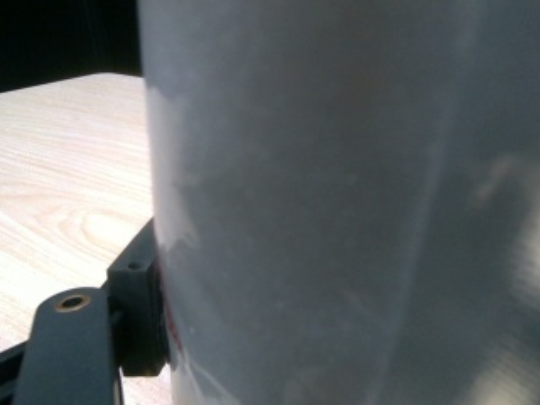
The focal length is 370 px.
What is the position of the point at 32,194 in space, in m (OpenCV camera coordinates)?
(-0.173, -0.006, 0.266)

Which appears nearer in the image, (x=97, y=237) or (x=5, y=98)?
(x=97, y=237)

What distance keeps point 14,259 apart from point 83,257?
3.8 cm

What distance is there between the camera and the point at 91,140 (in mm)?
359

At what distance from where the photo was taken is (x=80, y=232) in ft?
0.75

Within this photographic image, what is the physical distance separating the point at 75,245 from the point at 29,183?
103 mm

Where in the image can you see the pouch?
(385,194)

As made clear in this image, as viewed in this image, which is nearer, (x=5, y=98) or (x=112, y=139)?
(x=112, y=139)

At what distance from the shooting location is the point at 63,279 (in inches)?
7.54

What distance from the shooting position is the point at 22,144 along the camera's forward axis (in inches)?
13.68

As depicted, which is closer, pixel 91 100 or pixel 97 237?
pixel 97 237

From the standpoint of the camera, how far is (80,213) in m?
0.25

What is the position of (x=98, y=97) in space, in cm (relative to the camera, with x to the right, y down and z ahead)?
(-23.2, -14.3, 49.6)

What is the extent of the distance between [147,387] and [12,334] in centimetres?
7.0

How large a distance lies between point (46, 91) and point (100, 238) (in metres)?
0.39

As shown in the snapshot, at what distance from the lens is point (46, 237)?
22.3 cm

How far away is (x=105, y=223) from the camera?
9.36 inches

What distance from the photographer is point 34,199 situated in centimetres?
26.0
